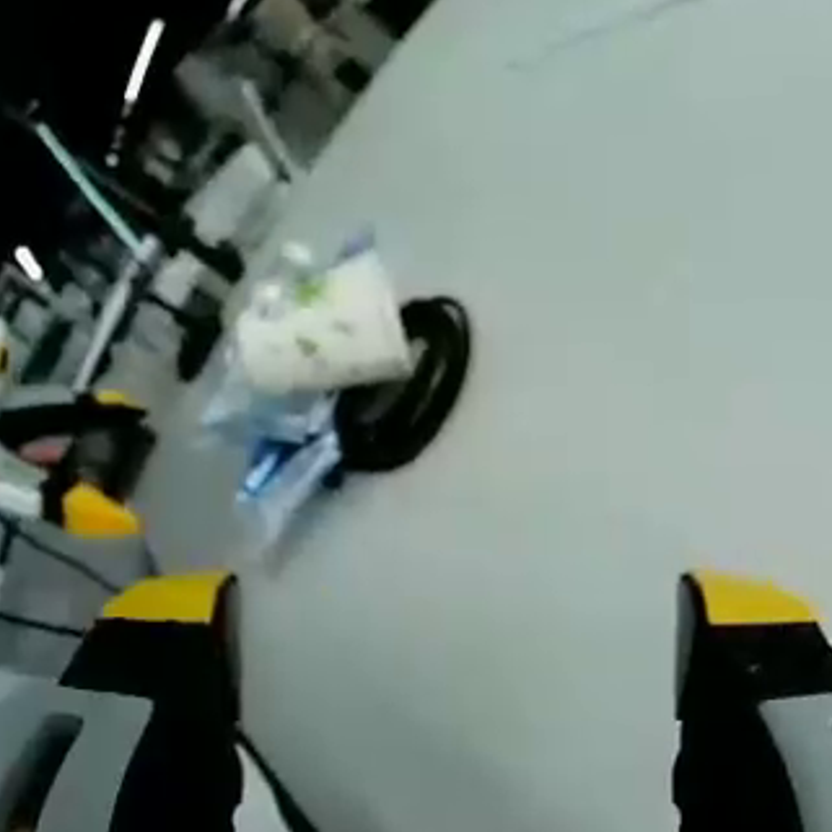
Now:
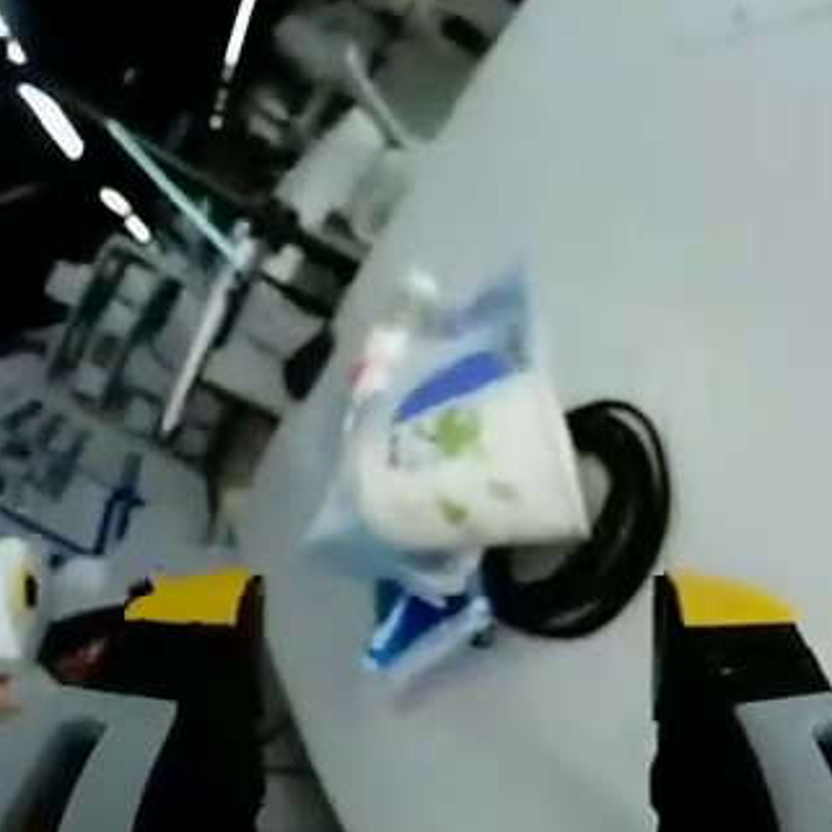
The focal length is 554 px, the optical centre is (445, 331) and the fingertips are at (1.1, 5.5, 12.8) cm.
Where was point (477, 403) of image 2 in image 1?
[329, 274]
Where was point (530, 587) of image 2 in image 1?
[366, 427]
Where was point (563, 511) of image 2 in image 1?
[387, 345]
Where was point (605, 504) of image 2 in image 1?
[421, 358]
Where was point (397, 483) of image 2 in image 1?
[266, 329]
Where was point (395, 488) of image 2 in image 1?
[264, 333]
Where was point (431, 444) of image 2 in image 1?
[292, 300]
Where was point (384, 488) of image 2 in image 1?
[259, 333]
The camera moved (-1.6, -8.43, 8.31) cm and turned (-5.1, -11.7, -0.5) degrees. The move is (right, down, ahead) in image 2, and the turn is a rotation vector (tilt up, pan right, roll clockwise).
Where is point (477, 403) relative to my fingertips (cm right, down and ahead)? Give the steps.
Match in image 1: (329, 274)
Lens distortion: small
Without the rotation = (329, 274) rotated by (5.1, 11.7, 0.5) degrees = (444, 225)
Parallax in y = 225 - 403 = -178 px
Pixels from centre = 225 - 331 = -106 px
Depth = (focal length * move down - pixels from centre * move ahead) / parallax = (554 * (-8.43) - (-106) * 8.31) / (-178) = (-4670.22 - (-880.86)) / (-178) = -3789.36 / (-178) = 21.3 cm
Right of the camera = (x - centre x) * depth / focal length = (477 - 445) * 21.3 / 554 = 1.2 cm
Down from the camera = (y - centre y) * depth / focal length = (403 - 331) * 21.3 / 554 = 2.8 cm
From the fingertips = (right, down, depth) - fingertips = (1.2, 2.8, 21.3) - (1.1, 5.5, 12.8) = (0.1, -2.7, 8.5) cm
Would the fingertips close on that exact spot? no
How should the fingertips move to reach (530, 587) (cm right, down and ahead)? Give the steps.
Match in image 1: (366, 427)
Lens distortion: too large to triangulate
Estimated depth: about 21.6 cm
Right of the camera: about 3.6 cm
Down from the camera: about 10.9 cm
From the fingertips = (right, down, depth) - fingertips = (3.6, 10.9, 21.6) - (1.1, 5.5, 12.8) = (2.5, 5.4, 8.8) cm
Would the fingertips close on that exact spot? no
